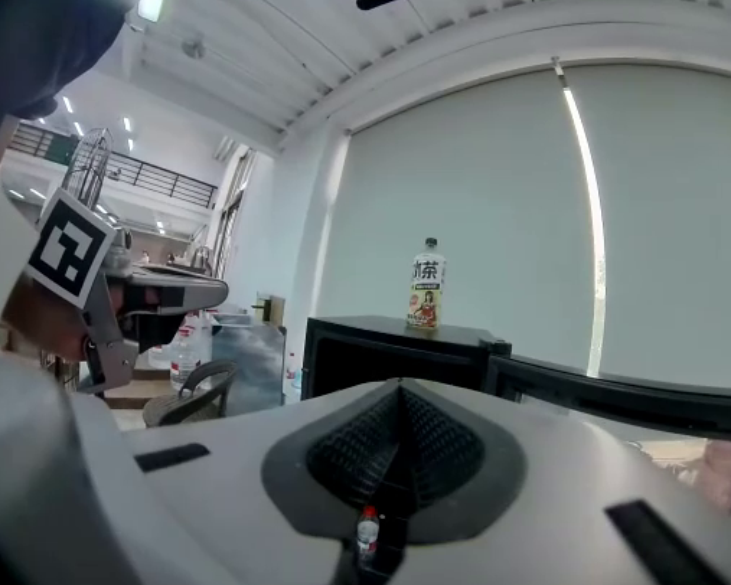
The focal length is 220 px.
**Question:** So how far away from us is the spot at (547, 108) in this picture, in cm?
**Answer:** Approximately 77.7cm.

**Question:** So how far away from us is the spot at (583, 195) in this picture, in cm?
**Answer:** Approximately 69.6cm.

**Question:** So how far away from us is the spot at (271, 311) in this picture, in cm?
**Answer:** Approximately 195.0cm.

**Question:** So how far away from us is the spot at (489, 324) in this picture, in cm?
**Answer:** Approximately 100.2cm.

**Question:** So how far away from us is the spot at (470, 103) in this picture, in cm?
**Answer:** Approximately 113.0cm.

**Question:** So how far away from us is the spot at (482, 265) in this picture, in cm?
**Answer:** Approximately 105.2cm.

